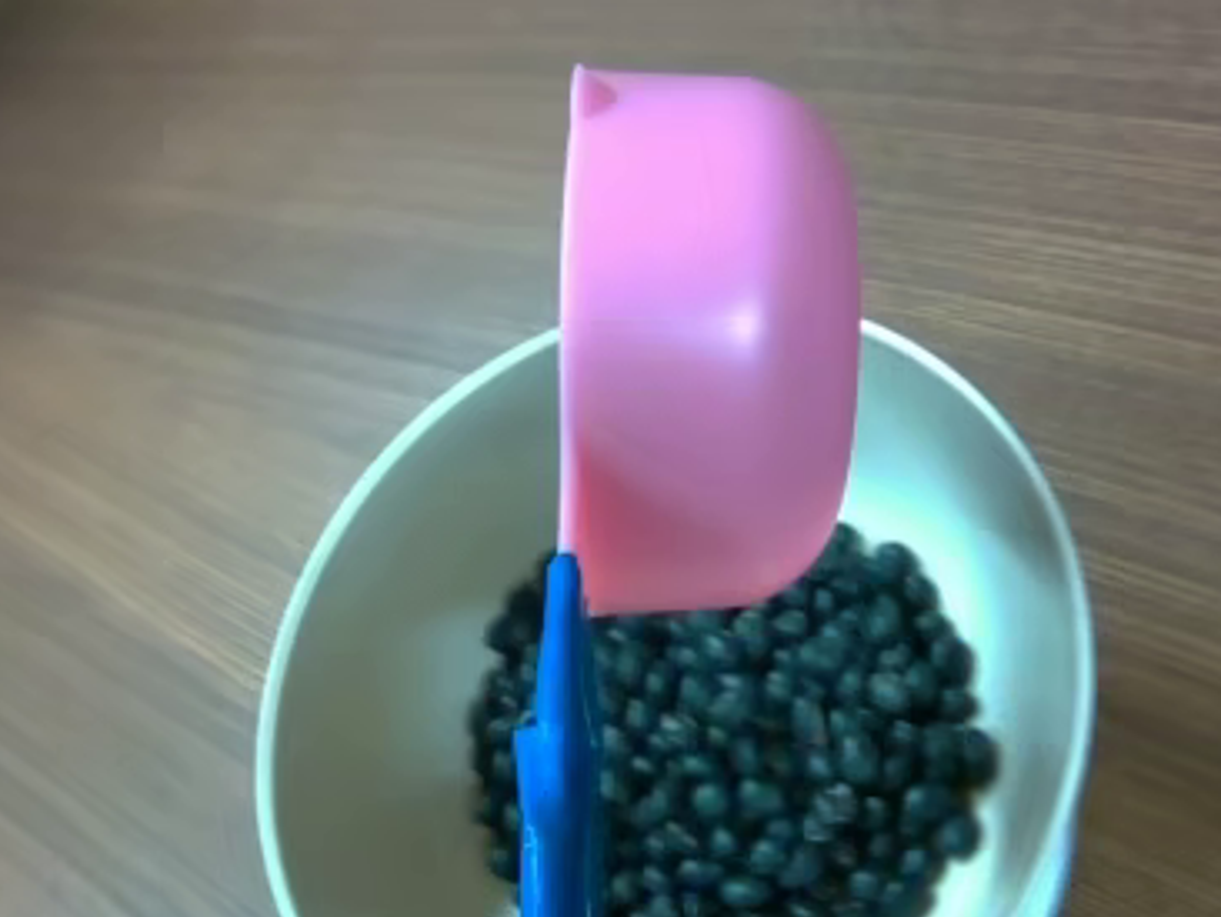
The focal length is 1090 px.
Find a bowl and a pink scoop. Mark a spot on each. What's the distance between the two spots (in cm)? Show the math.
Bowl: at (438, 531), depth ≈ 26.7 cm
Pink scoop: at (712, 211), depth ≈ 12.1 cm
Offset in the image plane ≈ 5.7 cm
Depth offset = 26.7 − 12.1 = 14.6 cm
Distance = √(offset in the image plane² + depth offset²) = √(5.7² + 14.6²) = 15.7 cm
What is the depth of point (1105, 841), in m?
0.251
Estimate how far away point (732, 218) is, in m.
0.121
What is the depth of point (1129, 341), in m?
0.294
